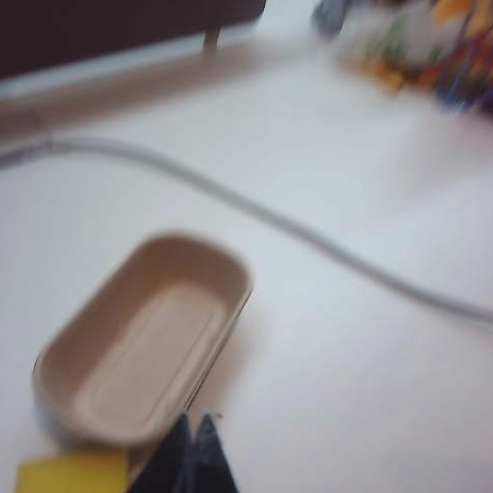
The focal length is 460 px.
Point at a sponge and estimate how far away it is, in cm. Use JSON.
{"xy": [71, 476], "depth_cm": 30.1}
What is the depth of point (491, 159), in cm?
64.1
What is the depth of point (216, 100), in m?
0.67
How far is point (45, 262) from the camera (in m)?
0.45
